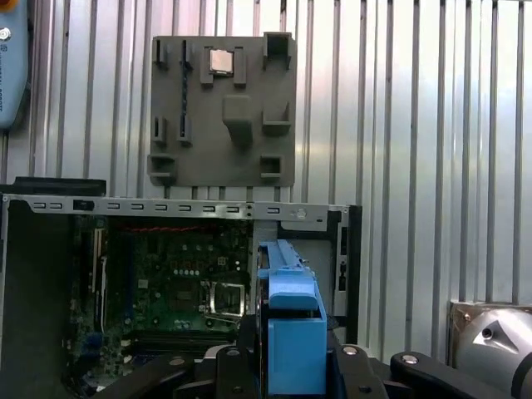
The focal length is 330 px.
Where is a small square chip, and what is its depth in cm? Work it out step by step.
Pixel: (220, 61)
Edges: (221, 50), (221, 74)
Apparent size = 74 - 50 = 24 px
Physical size ~ 3.4 cm
Distance from the camera = focal length * physical size / apparent size = 330 * 3.4 / 24 = 46.8 cm
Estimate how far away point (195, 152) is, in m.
0.474
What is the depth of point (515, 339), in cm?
41.6
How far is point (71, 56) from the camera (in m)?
0.482
